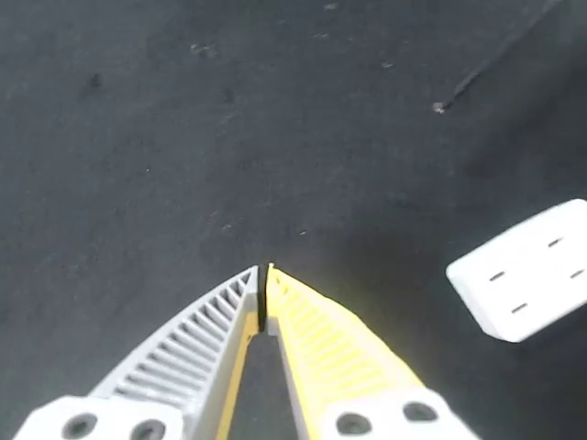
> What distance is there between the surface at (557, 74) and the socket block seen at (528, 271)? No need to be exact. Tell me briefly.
~81 millimeters
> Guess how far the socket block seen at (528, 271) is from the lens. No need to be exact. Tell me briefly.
About 134 millimeters from the camera.
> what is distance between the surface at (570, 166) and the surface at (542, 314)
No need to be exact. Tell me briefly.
Just about 61 millimeters.
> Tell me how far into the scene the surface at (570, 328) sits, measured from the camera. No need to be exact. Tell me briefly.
I'd estimate 150 millimeters.
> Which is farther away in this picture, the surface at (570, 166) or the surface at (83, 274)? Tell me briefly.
It would be the surface at (83, 274).
